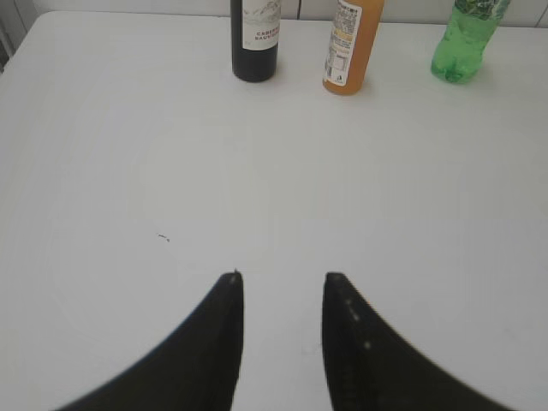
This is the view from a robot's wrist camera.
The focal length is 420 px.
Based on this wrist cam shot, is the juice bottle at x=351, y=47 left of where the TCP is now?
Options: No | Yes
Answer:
No
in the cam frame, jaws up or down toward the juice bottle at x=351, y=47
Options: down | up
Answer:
up
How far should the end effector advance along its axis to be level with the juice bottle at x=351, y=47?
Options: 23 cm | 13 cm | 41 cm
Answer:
41 cm
